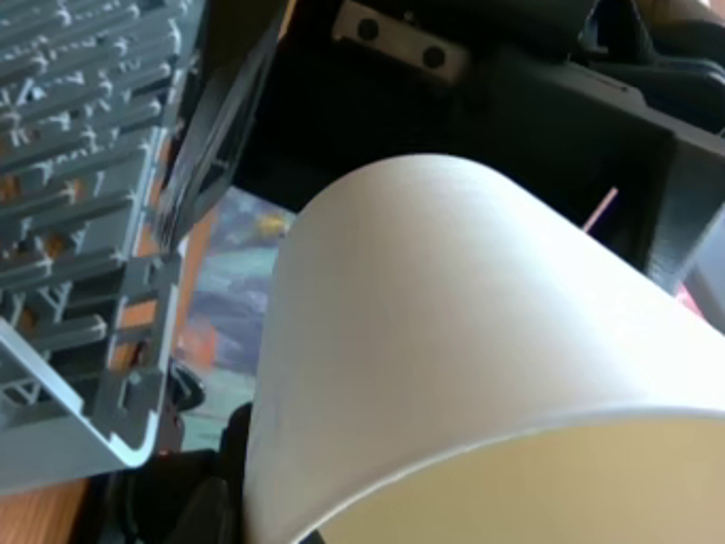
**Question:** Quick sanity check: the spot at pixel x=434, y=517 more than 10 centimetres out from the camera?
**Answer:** yes

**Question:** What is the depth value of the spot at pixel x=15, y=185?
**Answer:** 42.1 centimetres

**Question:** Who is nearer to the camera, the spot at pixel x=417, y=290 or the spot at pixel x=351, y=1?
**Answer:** the spot at pixel x=417, y=290

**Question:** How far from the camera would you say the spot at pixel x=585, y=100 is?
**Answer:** 17.8 centimetres

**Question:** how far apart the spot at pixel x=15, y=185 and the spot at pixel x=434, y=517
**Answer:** 38.9 centimetres

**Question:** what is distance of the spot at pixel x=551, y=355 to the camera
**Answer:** 7.4 centimetres

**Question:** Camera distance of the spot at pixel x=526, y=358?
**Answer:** 7.5 centimetres

